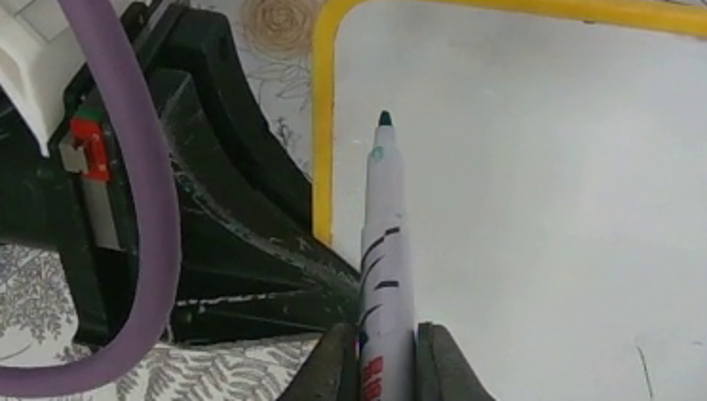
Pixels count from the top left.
i need the depth for the spot at [605, 78]
Give it in centimetres. Roughly is fine. Say it as you would aloud.
Twenty-one centimetres.

distance camera the spot at [284, 141]
Give it in centimetres. Roughly is fine. Say it as you would aloud.
Thirty-eight centimetres.

how far away is the spot at [181, 291] from the spot at [605, 78]
Give it in centimetres. Roughly is fine. Say it as you would aloud.
Fifteen centimetres.

The spot at [181, 291] or the spot at [436, 19]: which one is nearer the camera?
The spot at [436, 19].

Does the camera see the spot at [458, 367] at a greater distance than the spot at [590, 71]? Write 1 for yes and 0 for no.
0

Does the spot at [341, 346] lie beyond 29 centimetres of the camera? Write 1 for yes and 0 for no.
0

what's the real distance the spot at [284, 141] to the spot at [436, 19]
Give it in centimetres. Roughly is fine. Say it as you would aloud.
Nineteen centimetres.

Could you work out the distance between the spot at [590, 71] and the spot at [341, 346] (centimetres)? Roughly is fine. Say it as you would aloud.
Eleven centimetres.

